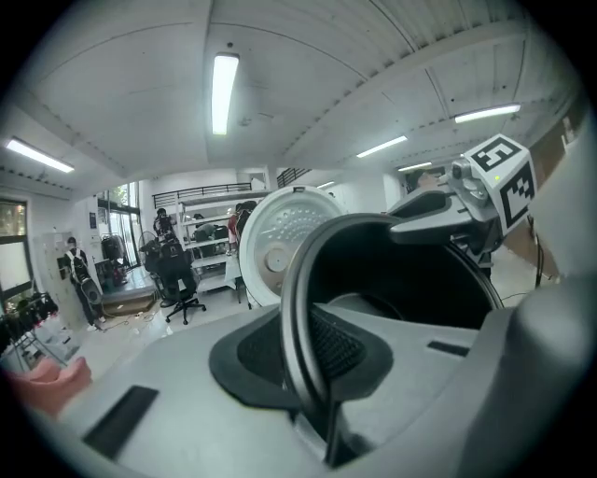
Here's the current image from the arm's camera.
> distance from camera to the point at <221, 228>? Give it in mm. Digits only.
2560
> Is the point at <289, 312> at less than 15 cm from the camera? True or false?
True
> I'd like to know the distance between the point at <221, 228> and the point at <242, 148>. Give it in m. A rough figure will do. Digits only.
1.80
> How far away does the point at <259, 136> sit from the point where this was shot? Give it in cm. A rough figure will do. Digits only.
239
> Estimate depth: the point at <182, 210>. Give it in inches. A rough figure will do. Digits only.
93
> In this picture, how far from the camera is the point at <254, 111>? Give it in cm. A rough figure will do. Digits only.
165
